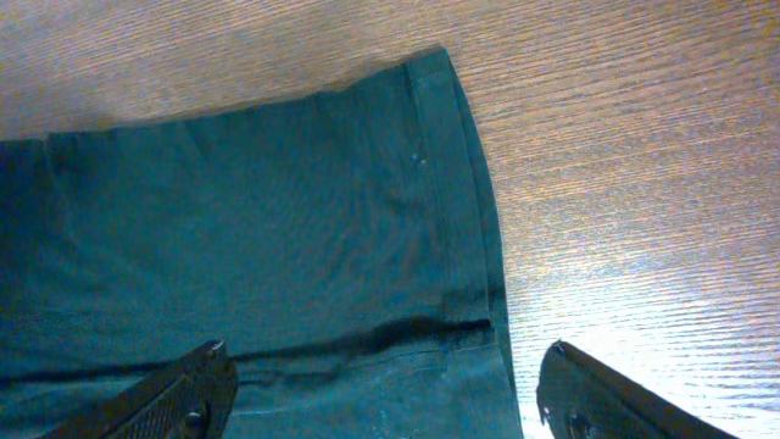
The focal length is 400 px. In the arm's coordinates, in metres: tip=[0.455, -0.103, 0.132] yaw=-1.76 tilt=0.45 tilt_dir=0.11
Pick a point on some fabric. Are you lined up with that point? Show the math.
Fabric: at (277, 227)
Where the gripper would land: (420, 279)
Error right in the image ~ -0.088 m
Error up in the image ~ 0.030 m
Image right, in the arm's axes = (cos(yaw), sin(yaw)) = (cos(-1.76), sin(-1.76)) = (-0.188, -0.982)
Image up, in the arm's axes = (-sin(yaw), cos(yaw)) = (0.982, -0.188)
Move = error right * image right + error up * image up = -0.088 * (-0.188, -0.982) + 0.030 * (0.982, -0.188) = (0.046, 0.081) m
Target = tip + move = (0.455, -0.103) + (0.046, 0.081) = (0.501, -0.022) m
Length of the move = sqrt(0.046**2 + 0.081**2) = 0.093 m
Lined up (within 0.02 m)? 0.093 >= 0.02, so no
